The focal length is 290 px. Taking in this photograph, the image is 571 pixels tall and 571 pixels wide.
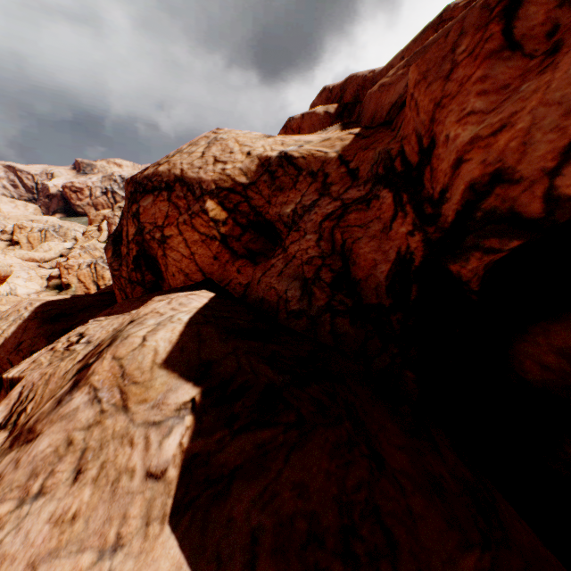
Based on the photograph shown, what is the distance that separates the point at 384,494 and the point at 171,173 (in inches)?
477

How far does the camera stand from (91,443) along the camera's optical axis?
509cm

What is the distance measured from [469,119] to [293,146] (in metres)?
6.91

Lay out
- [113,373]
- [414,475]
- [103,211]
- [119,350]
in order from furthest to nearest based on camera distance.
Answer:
[103,211] → [119,350] → [113,373] → [414,475]

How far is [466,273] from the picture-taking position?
6.00 meters

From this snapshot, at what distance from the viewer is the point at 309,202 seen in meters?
9.43

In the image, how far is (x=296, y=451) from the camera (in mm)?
4430

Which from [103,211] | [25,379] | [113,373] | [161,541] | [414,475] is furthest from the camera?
[103,211]

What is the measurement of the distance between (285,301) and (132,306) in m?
6.80

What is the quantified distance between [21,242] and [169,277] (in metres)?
75.7

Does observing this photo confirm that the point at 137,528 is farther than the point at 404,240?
No

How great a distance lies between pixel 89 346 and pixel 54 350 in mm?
1547

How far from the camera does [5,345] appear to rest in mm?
15570

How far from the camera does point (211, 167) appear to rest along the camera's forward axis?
11.1 m

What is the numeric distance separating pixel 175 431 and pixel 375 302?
222 inches

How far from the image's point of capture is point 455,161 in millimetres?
5477

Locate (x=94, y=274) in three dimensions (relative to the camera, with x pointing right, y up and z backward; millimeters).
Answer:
(-28970, 1688, -43219)

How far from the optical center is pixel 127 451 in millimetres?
4836

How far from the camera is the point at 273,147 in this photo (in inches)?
436

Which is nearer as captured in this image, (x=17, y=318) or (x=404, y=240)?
(x=404, y=240)

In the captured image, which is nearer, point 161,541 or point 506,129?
point 161,541

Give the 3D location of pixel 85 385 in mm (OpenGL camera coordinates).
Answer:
(-4355, -2182, -6207)

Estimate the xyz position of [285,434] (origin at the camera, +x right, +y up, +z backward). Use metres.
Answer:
(-0.01, -2.42, -4.65)
